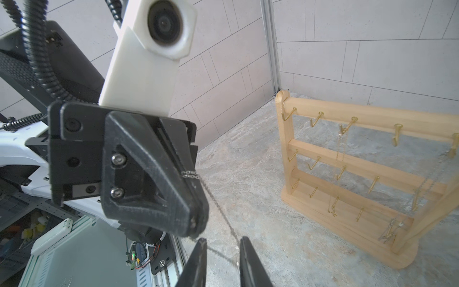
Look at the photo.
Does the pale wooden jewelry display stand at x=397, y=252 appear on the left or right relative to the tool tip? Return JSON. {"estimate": "right"}
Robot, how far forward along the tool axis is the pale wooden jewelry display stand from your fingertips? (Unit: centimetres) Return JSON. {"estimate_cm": 12.3}
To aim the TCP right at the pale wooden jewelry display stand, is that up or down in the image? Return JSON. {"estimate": "down"}
